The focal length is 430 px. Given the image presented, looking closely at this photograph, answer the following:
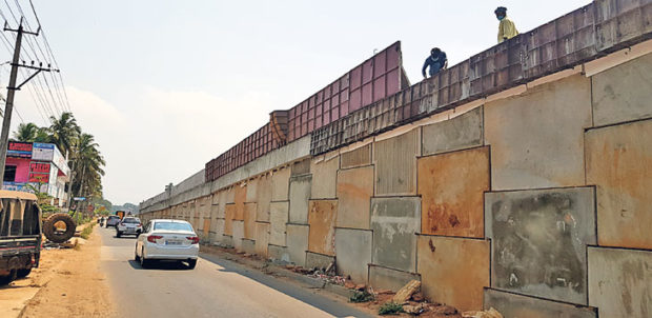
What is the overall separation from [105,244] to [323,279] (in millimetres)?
18814

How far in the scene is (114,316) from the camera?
7.32 metres

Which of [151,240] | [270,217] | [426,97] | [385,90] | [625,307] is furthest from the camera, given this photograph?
[270,217]

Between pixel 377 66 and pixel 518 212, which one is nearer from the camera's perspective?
pixel 518 212

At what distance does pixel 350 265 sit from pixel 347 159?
3.11m

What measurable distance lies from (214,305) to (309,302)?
2.15 metres

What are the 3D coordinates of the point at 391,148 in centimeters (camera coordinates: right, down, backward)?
(165, -25, -1092)

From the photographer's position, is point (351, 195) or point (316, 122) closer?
point (351, 195)

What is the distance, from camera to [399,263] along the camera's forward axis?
10.1 meters

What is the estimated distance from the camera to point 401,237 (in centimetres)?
1010

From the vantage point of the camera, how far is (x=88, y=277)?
12.0 m

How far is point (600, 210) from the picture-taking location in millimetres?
5961

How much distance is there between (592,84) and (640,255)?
7.92 feet

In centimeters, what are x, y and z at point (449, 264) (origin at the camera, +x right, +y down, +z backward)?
(242, 207, -852)

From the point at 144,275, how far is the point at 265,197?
317 inches

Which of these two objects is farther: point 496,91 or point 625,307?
point 496,91

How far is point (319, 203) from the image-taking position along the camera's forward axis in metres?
14.5

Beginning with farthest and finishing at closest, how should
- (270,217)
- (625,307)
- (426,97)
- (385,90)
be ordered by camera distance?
(270,217), (385,90), (426,97), (625,307)

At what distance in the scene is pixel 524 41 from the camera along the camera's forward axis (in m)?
7.35

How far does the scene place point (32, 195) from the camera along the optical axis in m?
11.0

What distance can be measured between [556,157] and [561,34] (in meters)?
1.92

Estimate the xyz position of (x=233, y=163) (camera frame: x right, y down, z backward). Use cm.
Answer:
(-596, 31, -2812)

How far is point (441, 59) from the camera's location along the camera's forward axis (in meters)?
10.3
